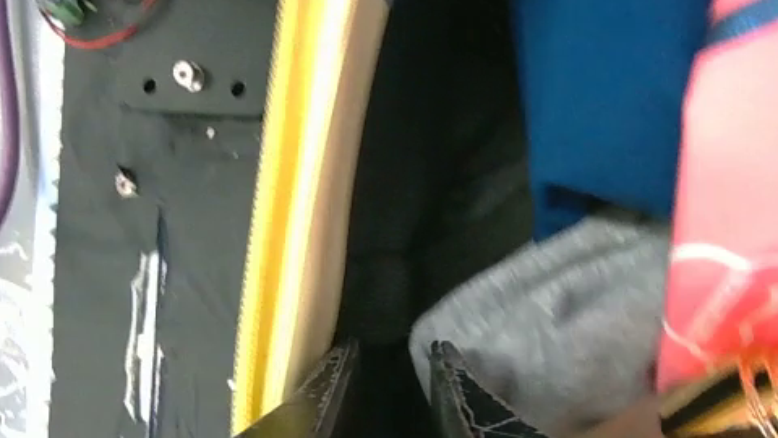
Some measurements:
Q: Compared with the jaws, is the gold-coloured bottle at (775,398) on the left or the right? Format: JSON
A: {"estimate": "right"}
Q: Compared with the jaws, is the grey cloth at (564,325) on the left or the right? Format: JSON
A: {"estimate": "right"}
Q: what is distance of the gold-coloured bottle at (775,398) to the camera
Report lengths in m. Round it. Format: JSON
A: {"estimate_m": 0.11}
